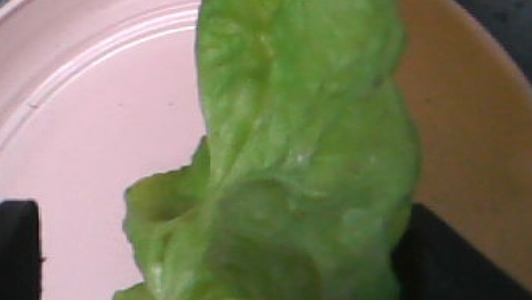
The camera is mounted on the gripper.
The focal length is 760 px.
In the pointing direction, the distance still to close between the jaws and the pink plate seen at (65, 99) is 5 in.
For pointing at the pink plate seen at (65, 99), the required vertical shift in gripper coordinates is down.
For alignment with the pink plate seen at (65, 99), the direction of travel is left.
